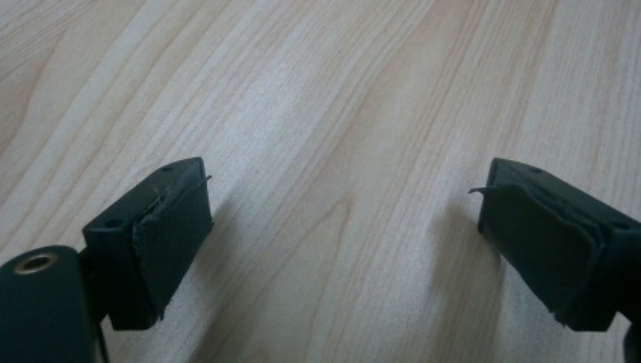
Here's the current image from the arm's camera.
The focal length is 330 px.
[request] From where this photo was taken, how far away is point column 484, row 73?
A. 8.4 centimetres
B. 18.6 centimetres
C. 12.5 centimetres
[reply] C
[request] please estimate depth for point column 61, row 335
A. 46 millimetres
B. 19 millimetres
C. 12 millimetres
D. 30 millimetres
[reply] A
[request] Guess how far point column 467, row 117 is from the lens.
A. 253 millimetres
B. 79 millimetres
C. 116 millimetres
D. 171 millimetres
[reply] C
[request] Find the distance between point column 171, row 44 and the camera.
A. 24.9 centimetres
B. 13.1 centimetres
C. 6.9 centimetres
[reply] B
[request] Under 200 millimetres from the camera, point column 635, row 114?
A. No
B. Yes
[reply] B
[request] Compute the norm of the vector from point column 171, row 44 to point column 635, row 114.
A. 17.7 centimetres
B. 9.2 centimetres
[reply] A
